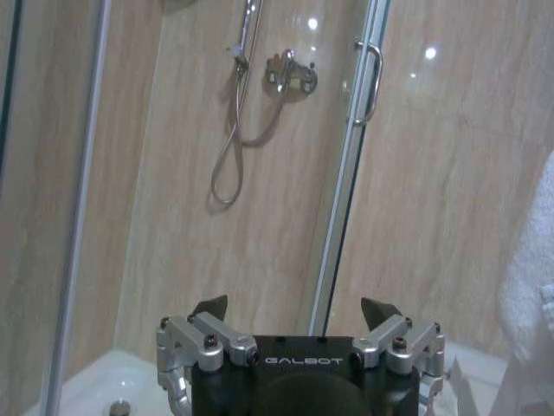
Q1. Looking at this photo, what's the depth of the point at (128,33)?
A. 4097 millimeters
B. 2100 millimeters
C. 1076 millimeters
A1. C. 1076 millimeters

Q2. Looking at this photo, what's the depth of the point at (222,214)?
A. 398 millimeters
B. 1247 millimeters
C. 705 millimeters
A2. B. 1247 millimeters

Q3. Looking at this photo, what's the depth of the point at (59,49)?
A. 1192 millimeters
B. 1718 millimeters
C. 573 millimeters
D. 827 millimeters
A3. D. 827 millimeters

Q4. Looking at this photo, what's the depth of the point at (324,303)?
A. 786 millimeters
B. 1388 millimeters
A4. A. 786 millimeters

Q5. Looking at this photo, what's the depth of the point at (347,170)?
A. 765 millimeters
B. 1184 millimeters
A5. A. 765 millimeters

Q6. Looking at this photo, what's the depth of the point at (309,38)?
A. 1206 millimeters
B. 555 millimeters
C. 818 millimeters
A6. A. 1206 millimeters

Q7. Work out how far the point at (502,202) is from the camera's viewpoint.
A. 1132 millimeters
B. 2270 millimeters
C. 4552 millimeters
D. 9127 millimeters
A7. A. 1132 millimeters

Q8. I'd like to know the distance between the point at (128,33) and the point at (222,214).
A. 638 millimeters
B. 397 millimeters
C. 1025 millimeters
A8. A. 638 millimeters

